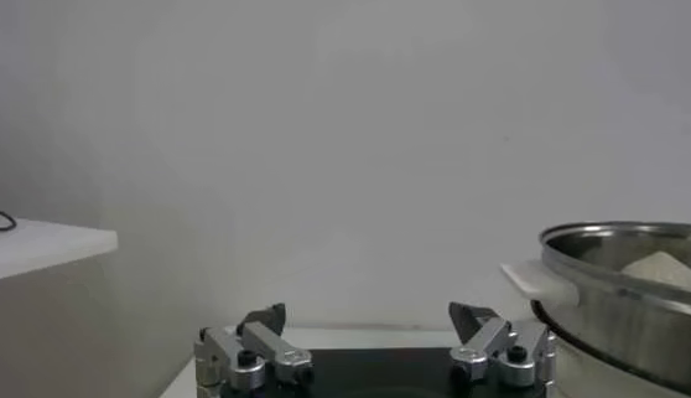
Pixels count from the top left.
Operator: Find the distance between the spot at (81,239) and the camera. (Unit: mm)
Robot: ~440 millimeters.
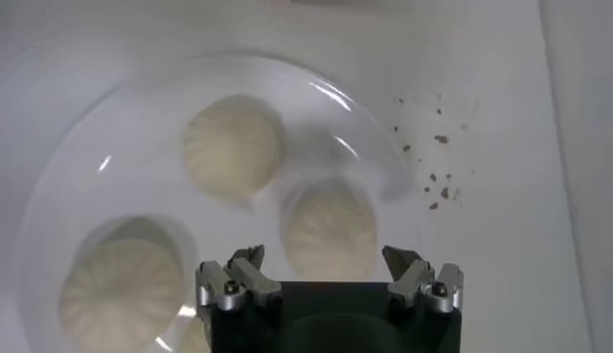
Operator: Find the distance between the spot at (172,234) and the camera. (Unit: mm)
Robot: ~260 millimeters.
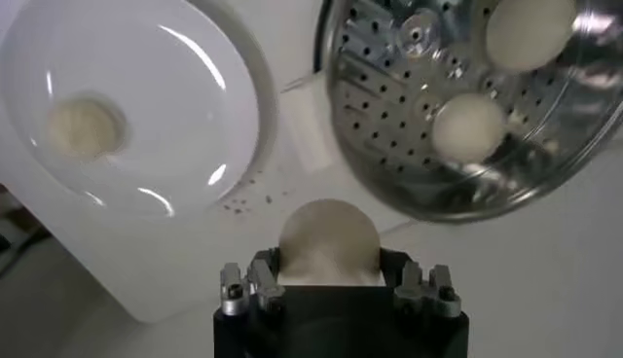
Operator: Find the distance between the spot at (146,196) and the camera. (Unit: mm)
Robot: ~495 millimeters.
